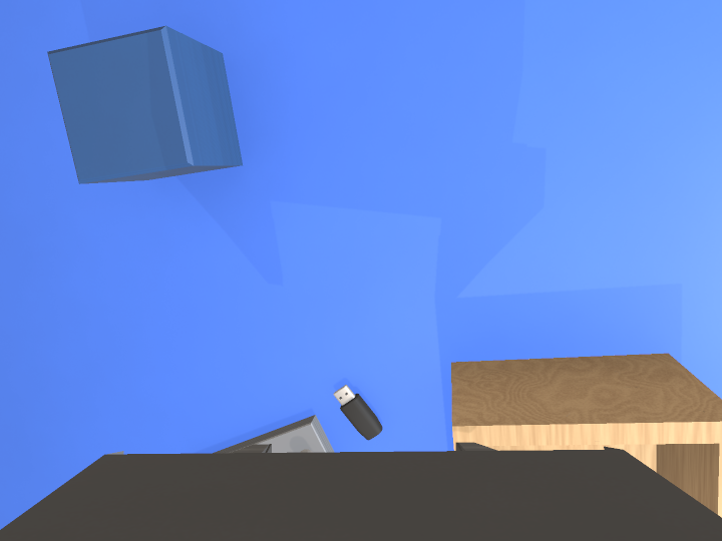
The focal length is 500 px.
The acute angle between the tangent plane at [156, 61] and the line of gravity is 90 degrees.
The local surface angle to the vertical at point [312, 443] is 90 degrees.
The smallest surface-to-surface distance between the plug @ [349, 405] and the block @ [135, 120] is 4.4 inches.
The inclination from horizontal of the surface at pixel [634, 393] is 90 degrees.
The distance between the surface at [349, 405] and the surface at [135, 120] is 5.8 inches.
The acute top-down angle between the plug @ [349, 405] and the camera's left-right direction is 51 degrees.
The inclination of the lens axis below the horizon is 75 degrees.
